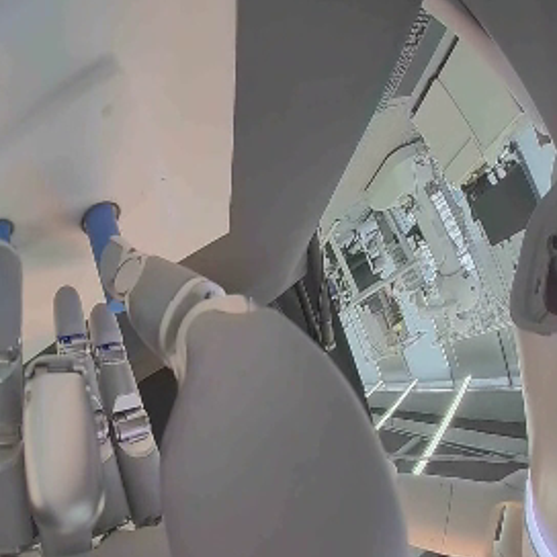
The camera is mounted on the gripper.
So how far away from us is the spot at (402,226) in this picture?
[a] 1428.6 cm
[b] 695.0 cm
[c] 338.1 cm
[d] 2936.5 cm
c
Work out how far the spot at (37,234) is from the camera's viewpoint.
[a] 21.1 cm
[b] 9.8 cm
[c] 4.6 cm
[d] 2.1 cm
b
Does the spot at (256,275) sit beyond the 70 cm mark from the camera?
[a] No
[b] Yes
a
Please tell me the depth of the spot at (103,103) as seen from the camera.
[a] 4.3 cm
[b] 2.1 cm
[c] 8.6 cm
c
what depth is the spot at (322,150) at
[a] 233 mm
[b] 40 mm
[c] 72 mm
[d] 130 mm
a
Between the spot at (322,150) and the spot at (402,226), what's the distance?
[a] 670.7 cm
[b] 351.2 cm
b
